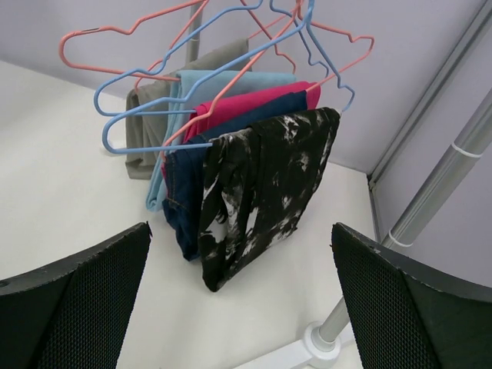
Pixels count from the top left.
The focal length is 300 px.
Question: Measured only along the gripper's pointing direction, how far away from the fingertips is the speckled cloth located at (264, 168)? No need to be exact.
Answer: 0.16 meters along the approach axis.

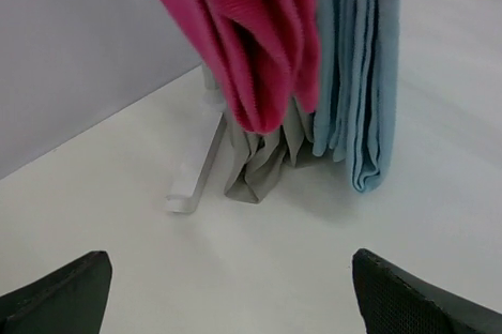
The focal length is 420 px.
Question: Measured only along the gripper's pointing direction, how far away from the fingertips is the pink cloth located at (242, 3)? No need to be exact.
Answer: 0.09 meters along the approach axis.

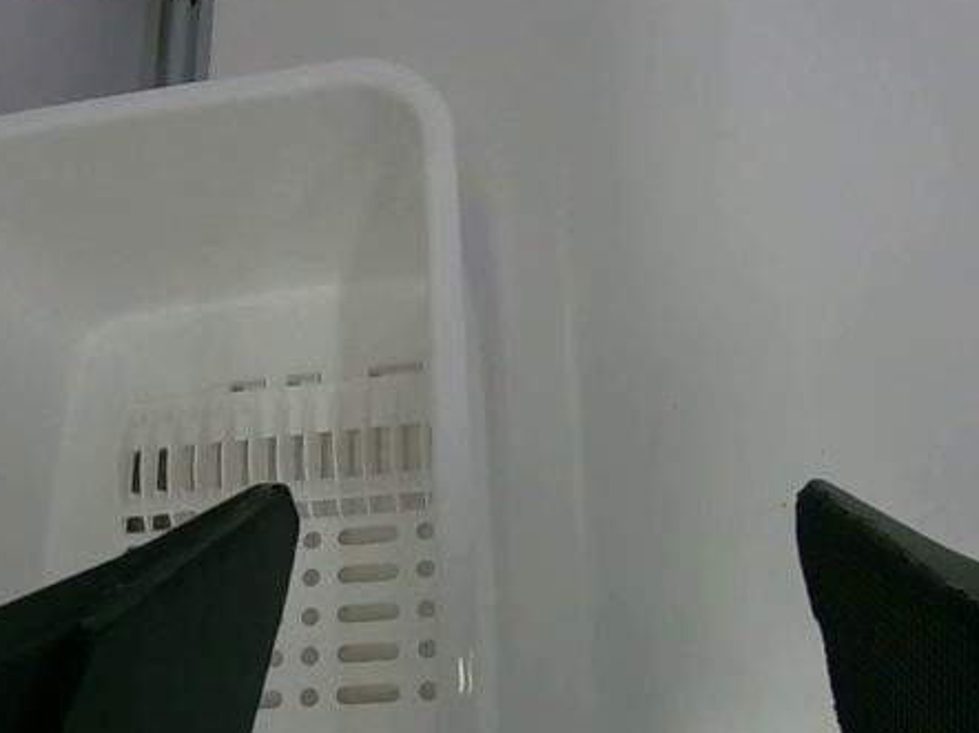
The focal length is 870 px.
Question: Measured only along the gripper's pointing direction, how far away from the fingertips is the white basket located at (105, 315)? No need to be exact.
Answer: 0.25 meters along the approach axis.

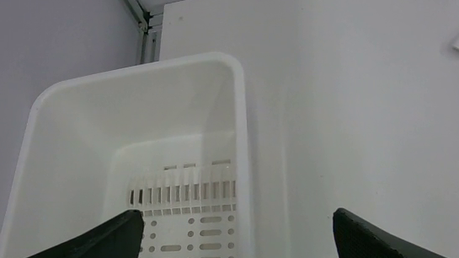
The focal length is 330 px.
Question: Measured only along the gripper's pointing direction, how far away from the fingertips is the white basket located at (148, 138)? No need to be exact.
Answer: 0.30 meters along the approach axis.

